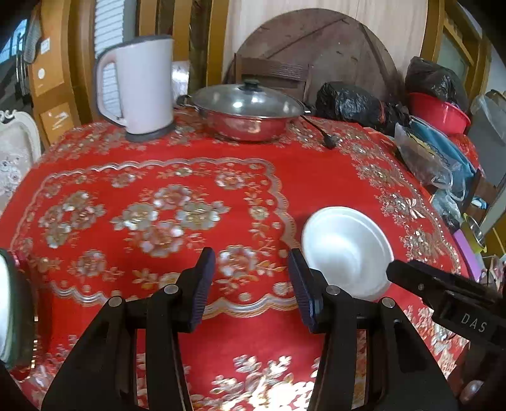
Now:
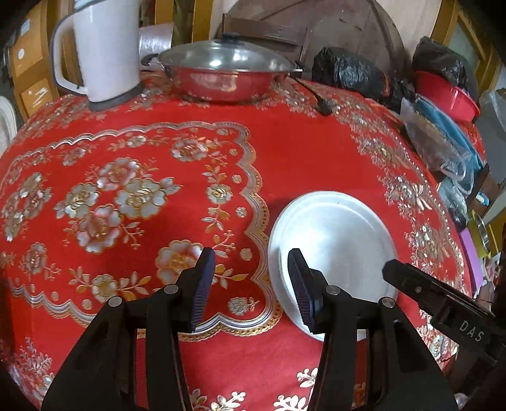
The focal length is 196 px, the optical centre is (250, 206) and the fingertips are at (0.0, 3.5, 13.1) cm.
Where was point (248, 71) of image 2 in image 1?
[268, 118]
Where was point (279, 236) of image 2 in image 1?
[304, 241]
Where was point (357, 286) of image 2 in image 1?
[363, 282]
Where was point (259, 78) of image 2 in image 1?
[277, 122]
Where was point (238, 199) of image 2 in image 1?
[273, 216]
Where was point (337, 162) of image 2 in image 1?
[342, 186]
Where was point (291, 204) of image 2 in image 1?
[311, 218]
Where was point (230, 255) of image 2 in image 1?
[272, 254]
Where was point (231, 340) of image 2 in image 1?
[277, 314]
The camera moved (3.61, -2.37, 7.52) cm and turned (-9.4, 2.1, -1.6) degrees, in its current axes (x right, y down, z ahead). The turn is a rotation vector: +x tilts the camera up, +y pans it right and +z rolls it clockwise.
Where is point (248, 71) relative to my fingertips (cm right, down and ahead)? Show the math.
Same point in image 1: (268, 118)
Lens distortion: too large to triangulate
Estimated depth ≈ 23.1 cm
Right of the camera ≈ -0.4 cm
Down from the camera ≈ -19.3 cm
Offset = (right, down, depth) - fingertips = (-0.4, -19.3, 23.1) - (0.0, 3.5, 13.1) = (-0.4, -22.8, 10.0) cm
Between the fingers? no
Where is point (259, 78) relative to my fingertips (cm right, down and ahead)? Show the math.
Same point in image 1: (277, 122)
Lens distortion: too large to triangulate
Estimated depth ≈ 25.9 cm
Right of the camera ≈ 1.4 cm
Down from the camera ≈ -20.1 cm
Offset = (right, down, depth) - fingertips = (1.4, -20.1, 25.9) - (0.0, 3.5, 13.1) = (1.4, -23.6, 12.8) cm
Between the fingers? no
